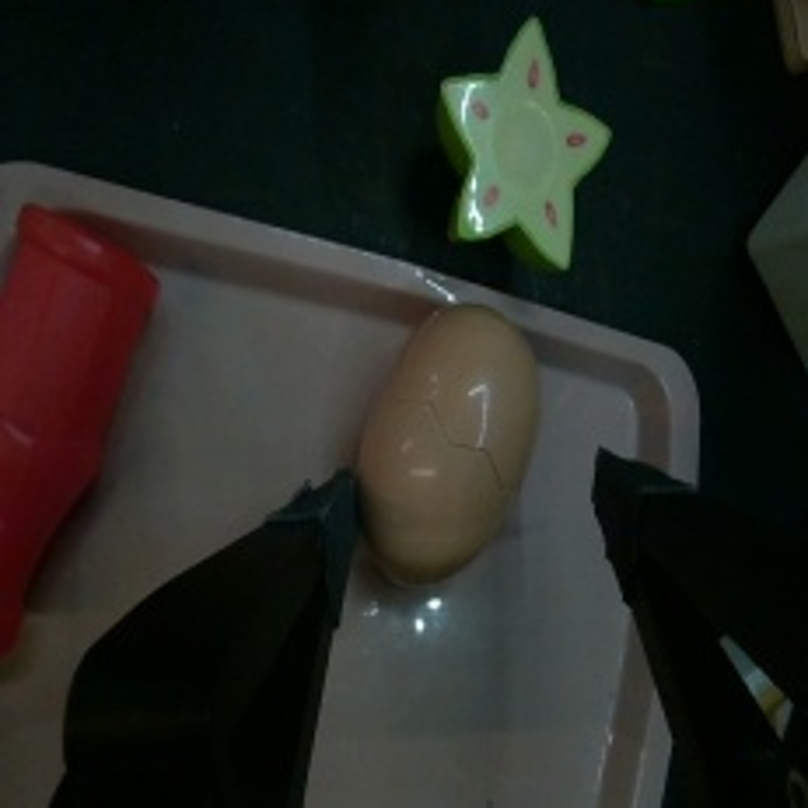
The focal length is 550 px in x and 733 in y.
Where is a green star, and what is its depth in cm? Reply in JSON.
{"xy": [519, 152], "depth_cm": 13.9}
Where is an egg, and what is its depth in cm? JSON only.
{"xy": [445, 442], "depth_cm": 13.0}
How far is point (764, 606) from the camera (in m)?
0.080
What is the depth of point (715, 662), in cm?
11.1
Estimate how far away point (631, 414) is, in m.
0.183
